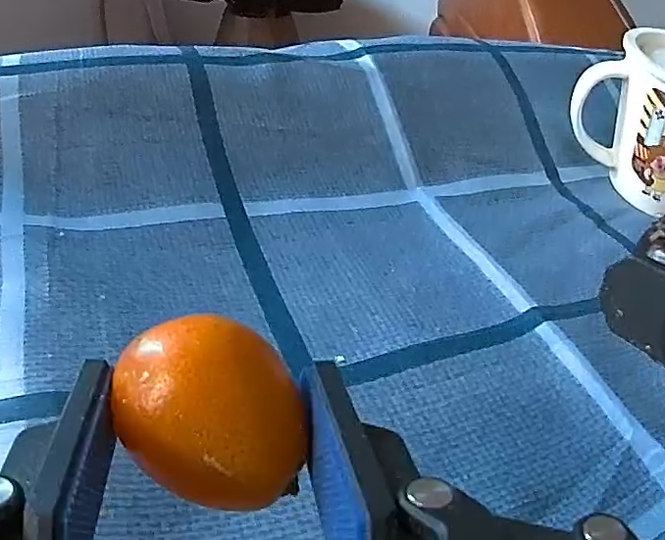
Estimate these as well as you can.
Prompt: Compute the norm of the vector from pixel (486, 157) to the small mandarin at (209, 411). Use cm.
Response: I'd say 29.3 cm.

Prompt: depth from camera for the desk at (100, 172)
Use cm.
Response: It's 27.6 cm away.

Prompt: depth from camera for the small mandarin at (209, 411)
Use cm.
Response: The depth is 10.1 cm.

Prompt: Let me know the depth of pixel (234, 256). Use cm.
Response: It's about 26.4 cm away.

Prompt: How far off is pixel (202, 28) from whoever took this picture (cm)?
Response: Maybe 223.5 cm.

